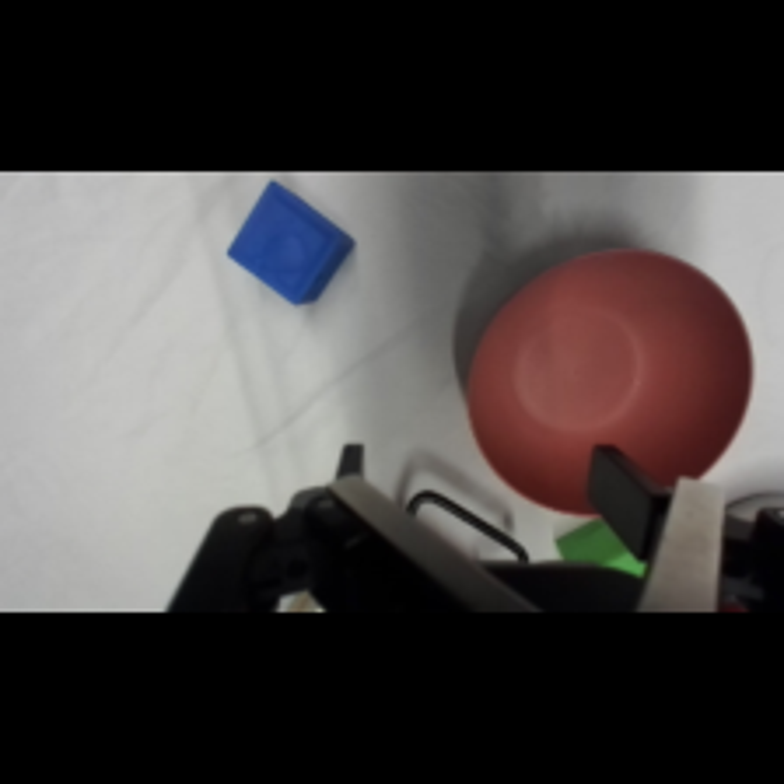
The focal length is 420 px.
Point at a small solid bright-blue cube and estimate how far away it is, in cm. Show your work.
Position in the image: (285, 239)
Edges: (263, 282), (316, 212)
Span in pixels = √((316 − 263)² + (282 − 212)²) = 88 px
Actual span ≈ 5.7 cm
Depth = focal length × actual span / span in pixels = 420 × 5.7 / 88 = 27.2 cm
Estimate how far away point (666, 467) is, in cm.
29.8
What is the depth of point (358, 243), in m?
0.318
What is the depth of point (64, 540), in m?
0.402
